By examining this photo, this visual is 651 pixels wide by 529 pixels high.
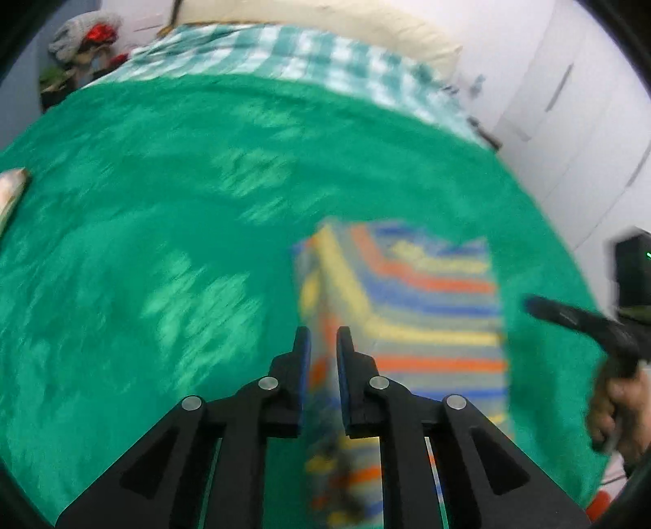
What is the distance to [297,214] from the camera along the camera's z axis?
243 mm

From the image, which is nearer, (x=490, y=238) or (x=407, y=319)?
(x=407, y=319)

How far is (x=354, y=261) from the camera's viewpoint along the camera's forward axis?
0.221 meters

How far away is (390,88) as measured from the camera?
88.4 cm

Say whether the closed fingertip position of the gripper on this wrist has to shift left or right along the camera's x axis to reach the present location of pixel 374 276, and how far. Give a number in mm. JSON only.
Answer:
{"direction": "right", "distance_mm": 47}

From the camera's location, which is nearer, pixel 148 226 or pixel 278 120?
pixel 148 226

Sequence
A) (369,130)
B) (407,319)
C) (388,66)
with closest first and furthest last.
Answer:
(407,319)
(369,130)
(388,66)

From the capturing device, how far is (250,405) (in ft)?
0.224

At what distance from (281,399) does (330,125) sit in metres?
0.455

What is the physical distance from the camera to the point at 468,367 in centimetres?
19.0

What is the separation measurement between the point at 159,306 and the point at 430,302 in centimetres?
23.2

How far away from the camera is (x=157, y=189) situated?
0.709 ft

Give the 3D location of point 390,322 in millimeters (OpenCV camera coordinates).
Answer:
(56, 43, 195)

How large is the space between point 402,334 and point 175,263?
19.2 cm

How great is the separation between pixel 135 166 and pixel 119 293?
183 mm

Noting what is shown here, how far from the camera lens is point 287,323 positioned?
0.177 m

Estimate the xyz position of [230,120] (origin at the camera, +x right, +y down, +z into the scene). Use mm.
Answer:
(-148, -242, 338)

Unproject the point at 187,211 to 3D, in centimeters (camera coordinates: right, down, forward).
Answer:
(-12.7, -5.4, 20.9)

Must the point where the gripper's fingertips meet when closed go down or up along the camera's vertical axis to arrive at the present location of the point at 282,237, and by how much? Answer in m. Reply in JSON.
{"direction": "up", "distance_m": 0.062}

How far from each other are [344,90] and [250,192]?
709 mm

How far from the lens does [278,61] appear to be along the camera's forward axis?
29.19 inches

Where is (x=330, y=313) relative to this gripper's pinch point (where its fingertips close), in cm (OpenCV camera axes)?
(0.6, -0.2, 5.1)

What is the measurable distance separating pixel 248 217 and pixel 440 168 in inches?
16.08

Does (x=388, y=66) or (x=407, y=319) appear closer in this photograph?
(x=407, y=319)

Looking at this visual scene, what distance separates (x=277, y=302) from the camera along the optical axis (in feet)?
0.604

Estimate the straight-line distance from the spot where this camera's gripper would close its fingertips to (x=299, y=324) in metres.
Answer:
0.051

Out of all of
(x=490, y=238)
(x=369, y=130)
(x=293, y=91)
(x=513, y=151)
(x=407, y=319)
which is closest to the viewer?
(x=407, y=319)
